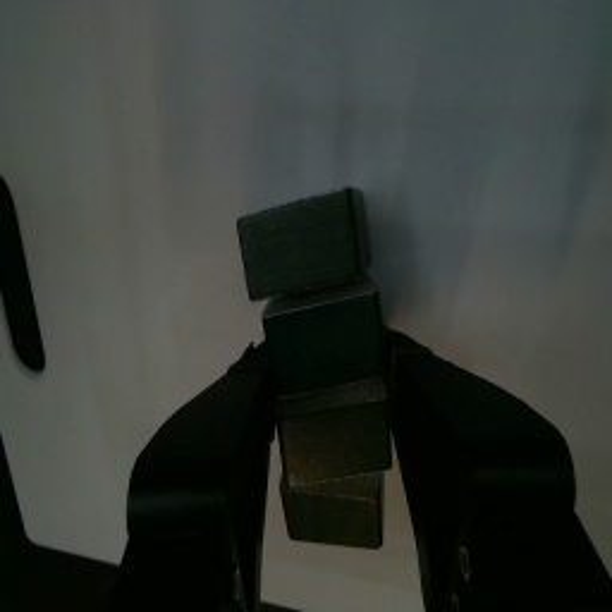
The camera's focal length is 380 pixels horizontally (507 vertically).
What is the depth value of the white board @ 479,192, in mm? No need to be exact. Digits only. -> 133
